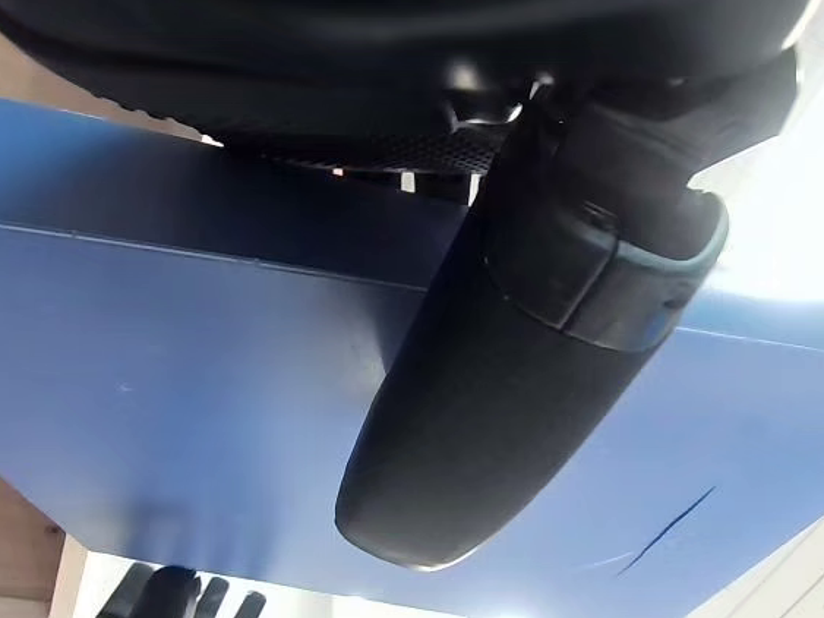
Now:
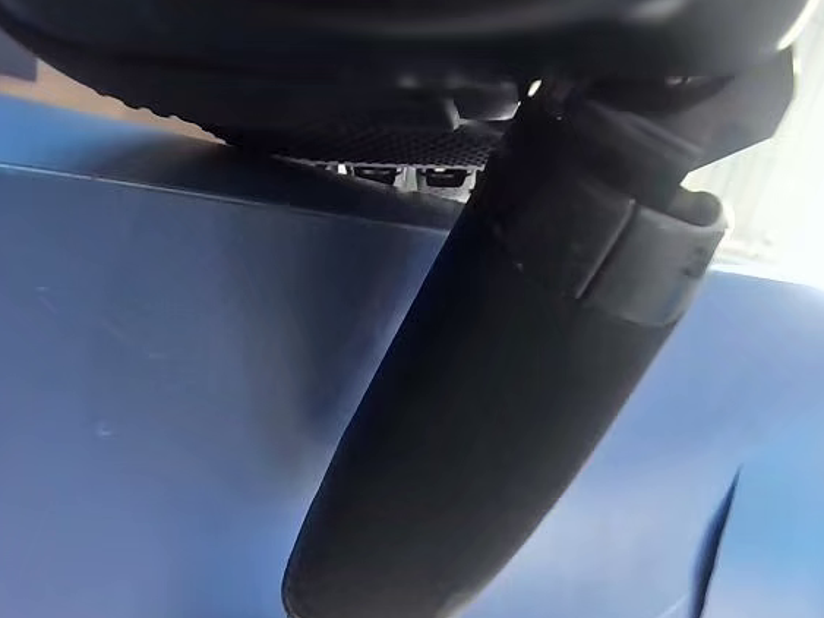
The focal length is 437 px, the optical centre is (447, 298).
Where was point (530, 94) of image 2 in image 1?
on the gripper
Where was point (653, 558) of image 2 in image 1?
hidden
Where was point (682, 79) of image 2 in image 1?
on the gripper
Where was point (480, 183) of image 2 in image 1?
on the gripper
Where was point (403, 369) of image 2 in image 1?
on the gripper
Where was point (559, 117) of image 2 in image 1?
on the gripper
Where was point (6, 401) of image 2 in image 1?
out of view
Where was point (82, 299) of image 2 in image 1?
out of view
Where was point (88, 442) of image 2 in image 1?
out of view
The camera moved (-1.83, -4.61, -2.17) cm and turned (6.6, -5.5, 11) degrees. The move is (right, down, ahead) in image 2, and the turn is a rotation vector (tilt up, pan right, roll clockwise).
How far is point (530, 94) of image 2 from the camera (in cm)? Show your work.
In image 1: it moves with the camera, so can't triangulate
Depth ~ 6.0 cm
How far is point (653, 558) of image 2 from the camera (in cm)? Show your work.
In image 1: hidden, so can't triangulate
Depth ~ 18.5 cm
